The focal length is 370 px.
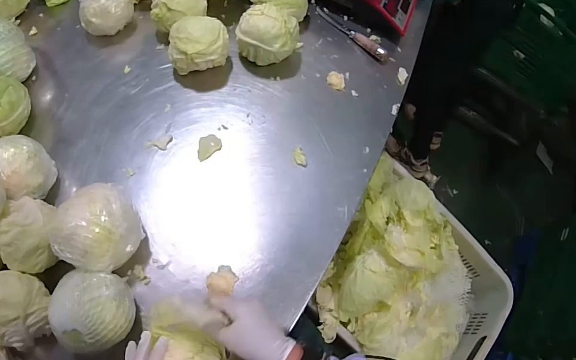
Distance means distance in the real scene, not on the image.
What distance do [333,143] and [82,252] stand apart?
0.468 m

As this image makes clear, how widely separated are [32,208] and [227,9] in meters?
0.606

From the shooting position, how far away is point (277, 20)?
2.114 feet

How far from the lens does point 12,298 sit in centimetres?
39.1

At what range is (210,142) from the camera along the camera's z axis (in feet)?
2.123

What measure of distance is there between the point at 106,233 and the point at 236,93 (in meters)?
0.376

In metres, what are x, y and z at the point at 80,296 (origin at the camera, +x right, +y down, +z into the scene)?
(-0.263, 0.152, 0.400)

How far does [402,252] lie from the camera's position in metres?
0.770

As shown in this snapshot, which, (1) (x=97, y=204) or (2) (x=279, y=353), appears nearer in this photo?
(2) (x=279, y=353)

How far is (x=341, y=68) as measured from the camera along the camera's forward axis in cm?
75.4

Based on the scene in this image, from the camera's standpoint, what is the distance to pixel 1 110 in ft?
1.696

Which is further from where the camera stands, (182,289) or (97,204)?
(182,289)

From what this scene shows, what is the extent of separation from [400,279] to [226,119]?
0.507 m

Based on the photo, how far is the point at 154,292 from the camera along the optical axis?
52.3cm

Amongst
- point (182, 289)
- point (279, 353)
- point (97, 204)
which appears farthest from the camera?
point (182, 289)

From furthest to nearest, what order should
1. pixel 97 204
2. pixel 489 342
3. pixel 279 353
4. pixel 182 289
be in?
pixel 489 342 → pixel 182 289 → pixel 97 204 → pixel 279 353

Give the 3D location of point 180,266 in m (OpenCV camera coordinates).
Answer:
(-0.168, 0.138, 0.551)

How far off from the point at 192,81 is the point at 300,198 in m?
0.315

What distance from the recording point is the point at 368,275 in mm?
740

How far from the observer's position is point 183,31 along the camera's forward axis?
60.6cm

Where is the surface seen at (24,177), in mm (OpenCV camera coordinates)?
(-427, -11, 488)

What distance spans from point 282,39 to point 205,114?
205 millimetres

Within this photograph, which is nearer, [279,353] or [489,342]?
[279,353]
